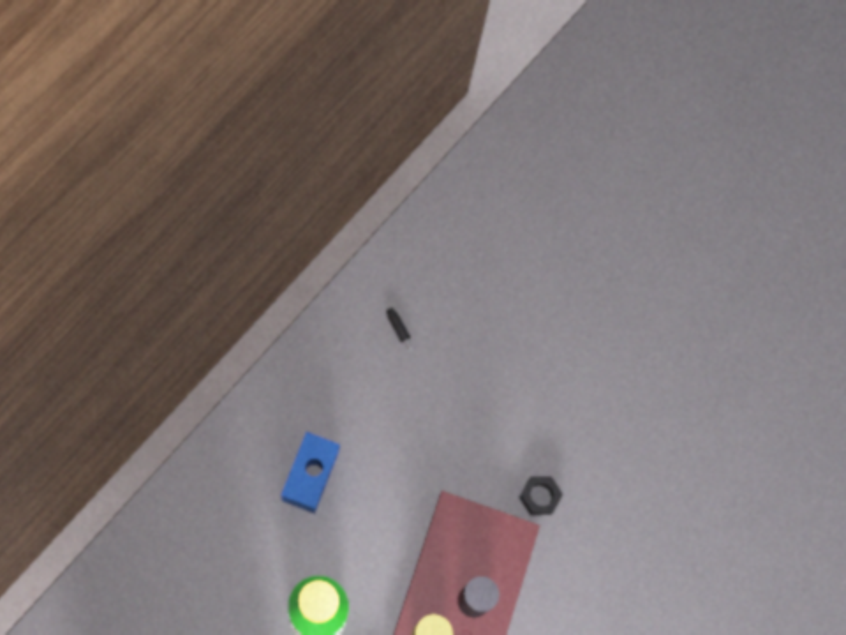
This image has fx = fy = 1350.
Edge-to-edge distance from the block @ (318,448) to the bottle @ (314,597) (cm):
6.5
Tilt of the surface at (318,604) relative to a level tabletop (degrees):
0
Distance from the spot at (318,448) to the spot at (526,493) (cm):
18.7
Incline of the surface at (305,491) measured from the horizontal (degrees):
1
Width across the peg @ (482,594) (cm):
2.8
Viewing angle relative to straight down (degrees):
18
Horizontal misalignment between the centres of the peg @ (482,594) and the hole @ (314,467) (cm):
17.8
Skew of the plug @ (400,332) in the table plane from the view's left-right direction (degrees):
62
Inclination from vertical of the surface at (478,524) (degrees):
90
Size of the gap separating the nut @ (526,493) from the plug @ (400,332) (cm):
15.7
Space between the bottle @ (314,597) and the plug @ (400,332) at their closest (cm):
22.9
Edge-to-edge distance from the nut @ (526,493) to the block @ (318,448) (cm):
16.5
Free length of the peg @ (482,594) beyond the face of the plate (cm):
6.0
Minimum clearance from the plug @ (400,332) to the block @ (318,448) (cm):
11.3
